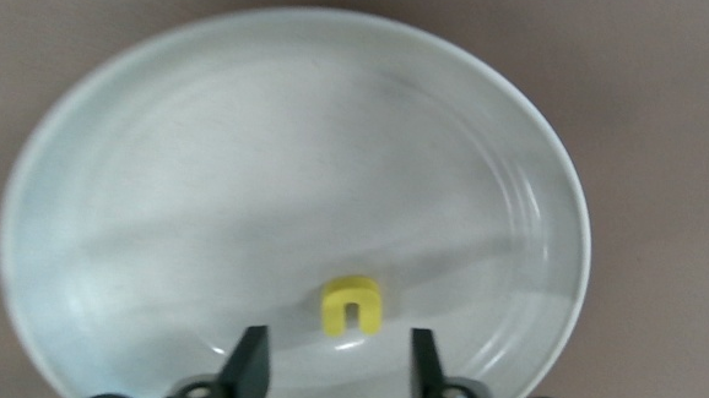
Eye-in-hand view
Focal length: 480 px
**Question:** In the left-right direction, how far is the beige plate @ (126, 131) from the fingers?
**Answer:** It's 6.8 centimeters to the left.

